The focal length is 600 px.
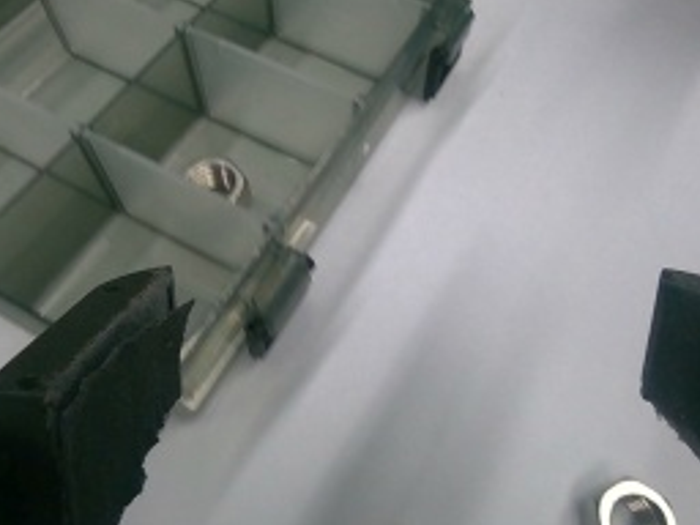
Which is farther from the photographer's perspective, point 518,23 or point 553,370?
point 518,23

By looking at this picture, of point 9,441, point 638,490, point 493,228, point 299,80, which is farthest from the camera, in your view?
point 493,228

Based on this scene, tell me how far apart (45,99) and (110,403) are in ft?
0.628

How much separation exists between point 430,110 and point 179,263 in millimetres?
111

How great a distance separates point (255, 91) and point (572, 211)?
0.118m

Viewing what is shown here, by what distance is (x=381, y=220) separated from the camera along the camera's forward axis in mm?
206

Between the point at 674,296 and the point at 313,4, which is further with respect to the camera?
the point at 313,4

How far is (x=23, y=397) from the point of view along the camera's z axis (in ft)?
0.200

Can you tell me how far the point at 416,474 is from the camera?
168 millimetres

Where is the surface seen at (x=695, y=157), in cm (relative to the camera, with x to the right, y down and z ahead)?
(13.4, -4.1, 22.5)

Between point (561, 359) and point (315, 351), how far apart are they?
77 millimetres

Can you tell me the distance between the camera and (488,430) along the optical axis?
174 millimetres

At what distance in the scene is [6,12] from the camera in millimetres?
205

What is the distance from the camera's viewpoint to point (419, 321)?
18.9cm

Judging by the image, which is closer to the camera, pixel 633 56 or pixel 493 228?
pixel 493 228

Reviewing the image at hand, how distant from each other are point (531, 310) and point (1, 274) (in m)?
0.157

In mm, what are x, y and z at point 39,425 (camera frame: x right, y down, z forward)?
(-32, 17, 62)

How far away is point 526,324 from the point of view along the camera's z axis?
0.190 m

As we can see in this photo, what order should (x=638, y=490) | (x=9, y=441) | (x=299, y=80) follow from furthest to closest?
(x=299, y=80) > (x=638, y=490) > (x=9, y=441)

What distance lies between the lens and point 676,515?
16.5 centimetres

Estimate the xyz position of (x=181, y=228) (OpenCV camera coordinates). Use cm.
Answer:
(-5.2, -1.1, 18.7)

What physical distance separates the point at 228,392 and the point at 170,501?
0.108 ft

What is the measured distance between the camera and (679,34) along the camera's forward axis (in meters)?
0.257
